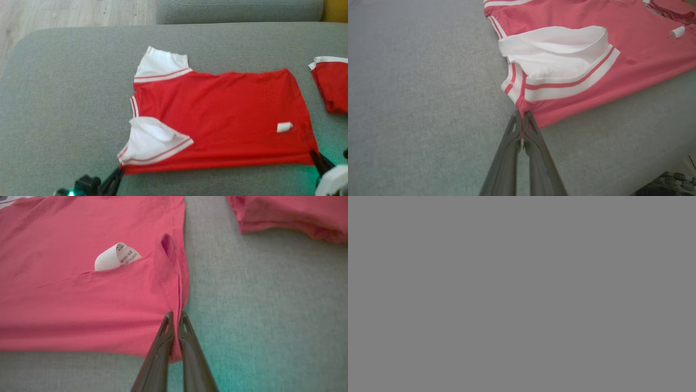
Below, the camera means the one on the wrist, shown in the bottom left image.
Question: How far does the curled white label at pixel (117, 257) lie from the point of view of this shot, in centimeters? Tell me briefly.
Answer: Its depth is about 11.7 cm.

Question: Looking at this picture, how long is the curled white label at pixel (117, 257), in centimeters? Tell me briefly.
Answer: About 3.9 cm, I think.

